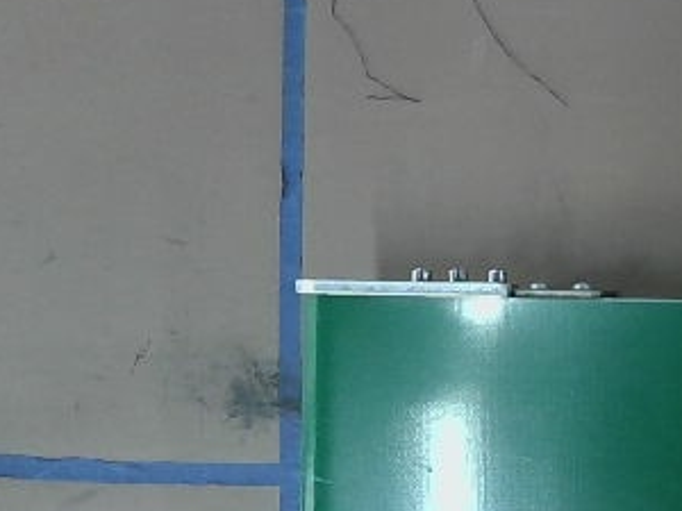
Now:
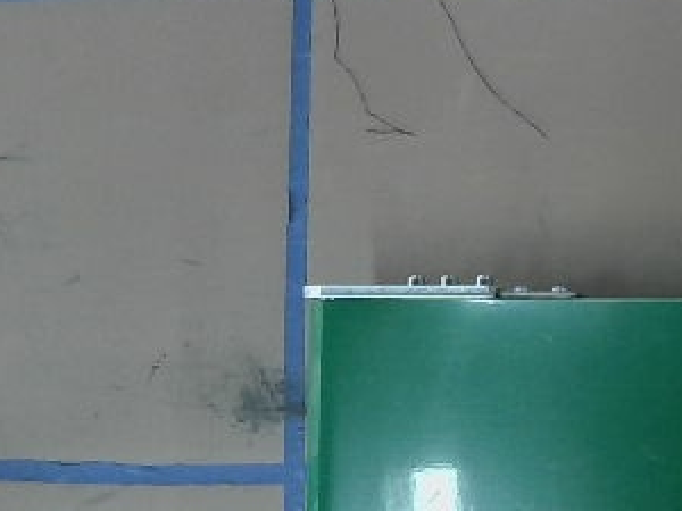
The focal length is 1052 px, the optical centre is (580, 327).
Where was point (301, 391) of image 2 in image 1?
[296, 386]
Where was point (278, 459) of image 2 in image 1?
[273, 458]
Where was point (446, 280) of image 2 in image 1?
[455, 275]
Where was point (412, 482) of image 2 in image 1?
[417, 500]
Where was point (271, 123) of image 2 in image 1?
[262, 87]
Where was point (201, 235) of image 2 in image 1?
[186, 211]
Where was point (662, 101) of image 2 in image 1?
out of view
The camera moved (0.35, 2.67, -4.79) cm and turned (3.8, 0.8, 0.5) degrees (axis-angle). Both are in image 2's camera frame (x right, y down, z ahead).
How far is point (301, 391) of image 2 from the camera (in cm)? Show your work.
Same point in image 1: (296, 386)
Lens distortion: small
With the camera's turn undone = (296, 386) rotated by (-3.8, -0.8, -0.5) degrees = (279, 459)
Shift in y = 459 − 391 = 68 px
Pixels from centre = 459 − 327 = 132 px
Depth = (focal length × move down − pixels from centre × move ahead) ÷ shift = (1052 × 2.67 − 132 × (-4.79)) ÷ 68 = (2808.84 − (-632.28)) ÷ 68 = 3441.12 ÷ 68 = 50.6 cm
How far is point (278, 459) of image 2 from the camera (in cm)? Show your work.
Same point in image 1: (273, 458)
Lens distortion: small
With the camera's turn undone = (273, 458) rotated by (-3.8, -0.8, -0.5) degrees = (255, 533)
Shift in y = 533 − 459 = 74 px
Pixels from centre = 533 − 327 = 206 px
Depth = (focal length × move down − pixels from centre × move ahead) ÷ shift = (1052 × 2.67 − 206 × (-4.79)) ÷ 74 = (2808.84 − (-986.74)) ÷ 74 = 3795.58 ÷ 74 = 51.3 cm
